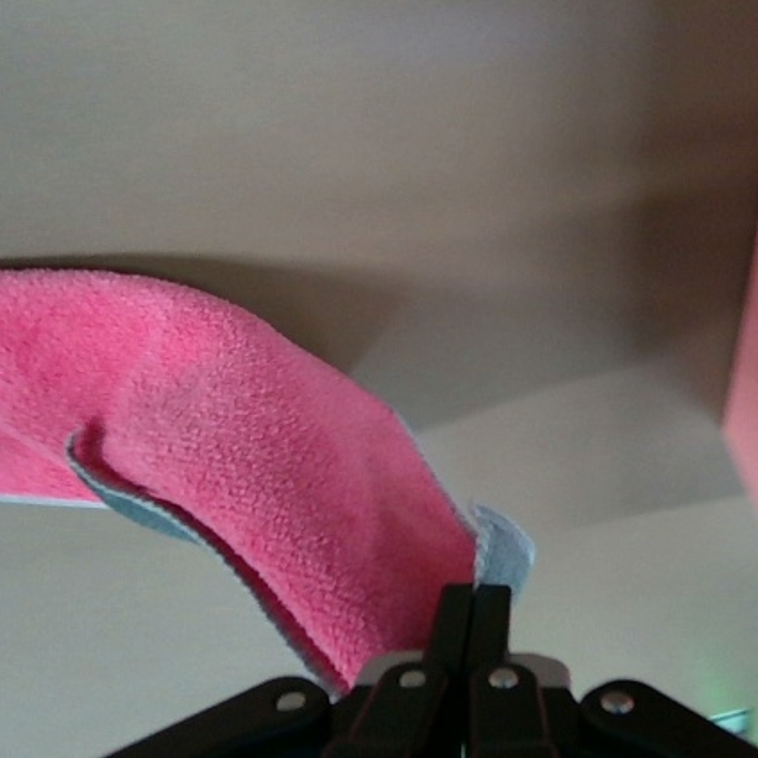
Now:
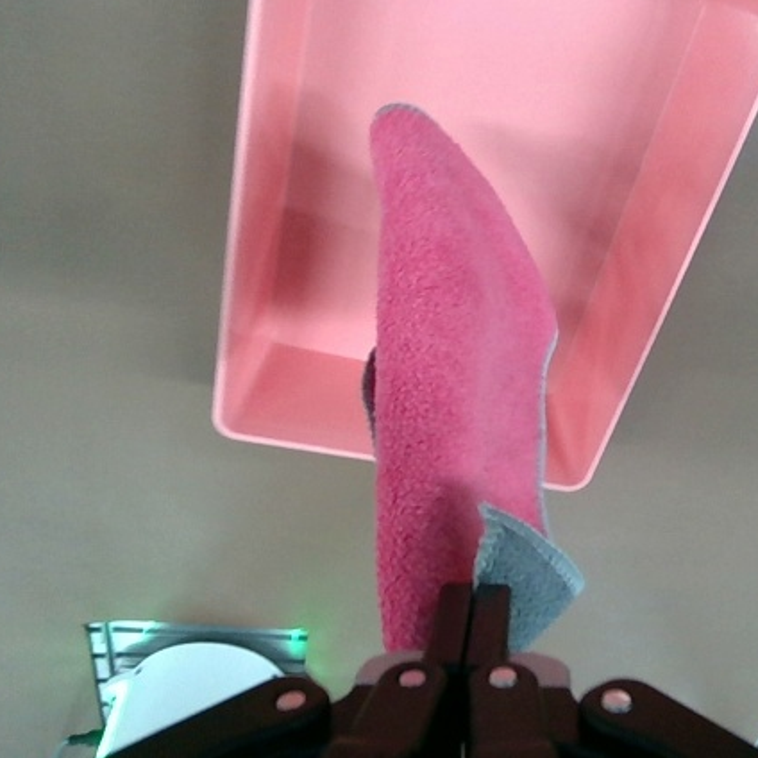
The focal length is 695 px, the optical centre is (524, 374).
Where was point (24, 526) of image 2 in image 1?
hidden
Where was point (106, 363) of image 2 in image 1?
[526, 534]
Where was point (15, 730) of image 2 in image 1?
out of view
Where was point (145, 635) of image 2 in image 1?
out of view
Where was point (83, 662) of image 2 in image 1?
out of view
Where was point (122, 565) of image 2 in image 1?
hidden
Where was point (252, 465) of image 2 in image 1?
[703, 579]
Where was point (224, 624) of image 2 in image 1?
hidden
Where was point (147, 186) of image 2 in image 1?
[568, 304]
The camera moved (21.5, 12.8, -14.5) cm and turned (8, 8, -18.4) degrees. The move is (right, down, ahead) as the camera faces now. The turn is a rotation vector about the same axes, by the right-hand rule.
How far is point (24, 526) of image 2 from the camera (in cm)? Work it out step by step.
Same point in image 1: hidden, so can't triangulate
Depth ≈ 55.7 cm
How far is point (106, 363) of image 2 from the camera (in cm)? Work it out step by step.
Same point in image 1: (526, 534)
Lens distortion: small
Without the rotation = (526, 534) rotated by (-8, -8, 18.4) degrees = (358, 618)
Disparity in y = 618 − 363 = 255 px
Pixels from centre = 618 − 374 = 244 px
Depth = (focal length × move down − pixels from centre × move ahead) / disparity = (695 × 12.8 − 244 × (-14.5)) / 255 = (8896 − (-3538)) / 255 = 12434 / 255 = 48.8 cm
